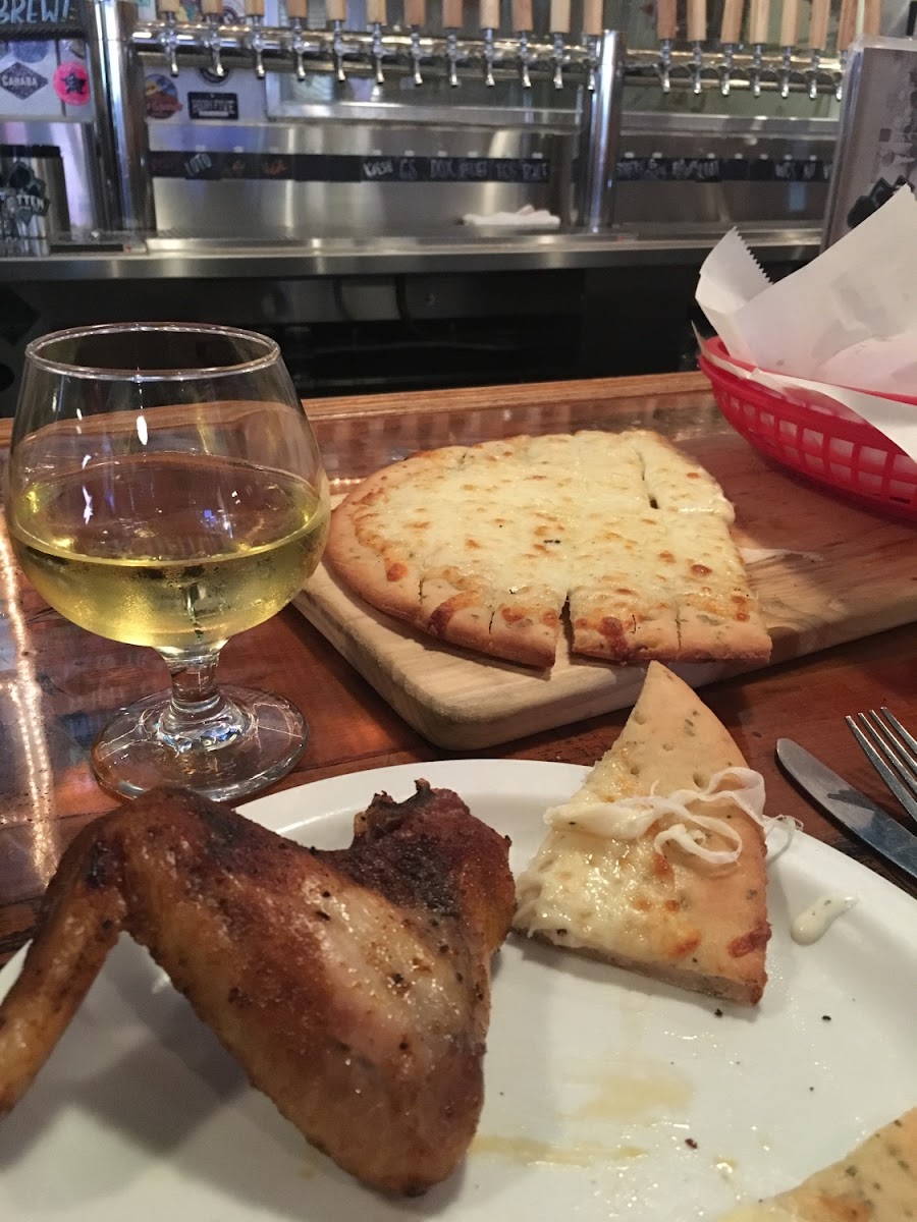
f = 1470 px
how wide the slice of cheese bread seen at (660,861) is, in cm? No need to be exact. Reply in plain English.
Looks like 7 cm.
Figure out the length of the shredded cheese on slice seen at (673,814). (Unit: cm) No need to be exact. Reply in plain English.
It's about 7 cm long.
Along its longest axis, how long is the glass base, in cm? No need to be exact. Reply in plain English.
I'd guess 8 cm.
